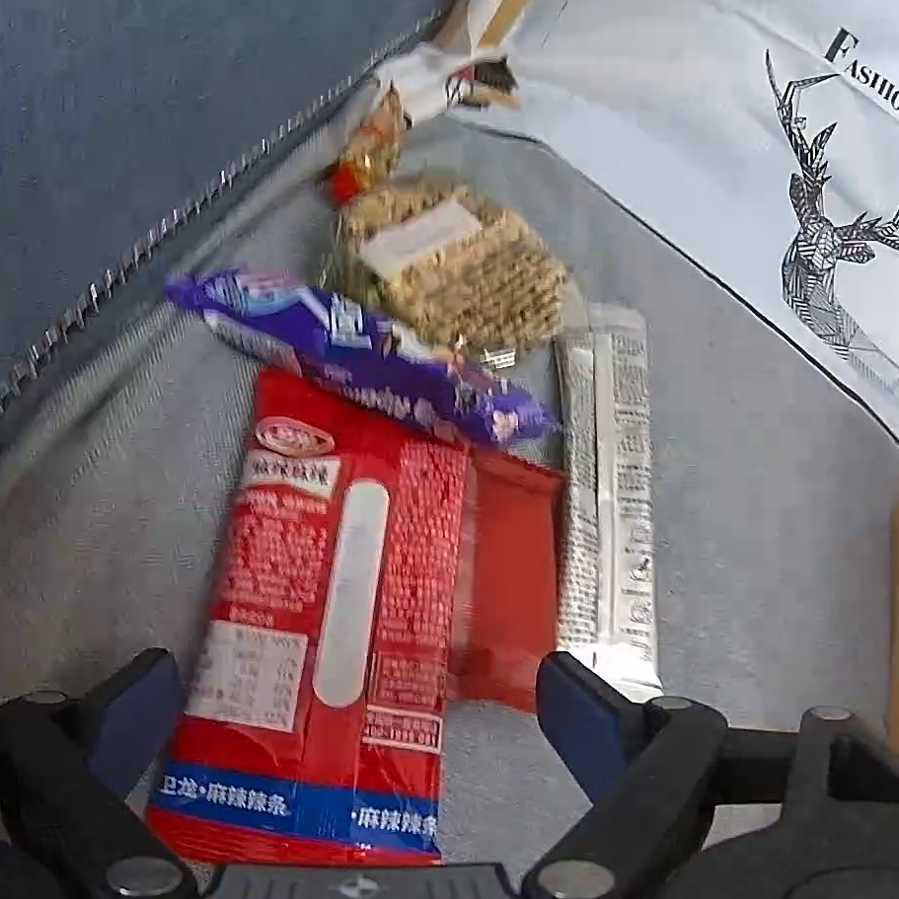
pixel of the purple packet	x=365, y=356
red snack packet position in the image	x=336, y=618
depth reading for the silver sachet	22.4 cm.
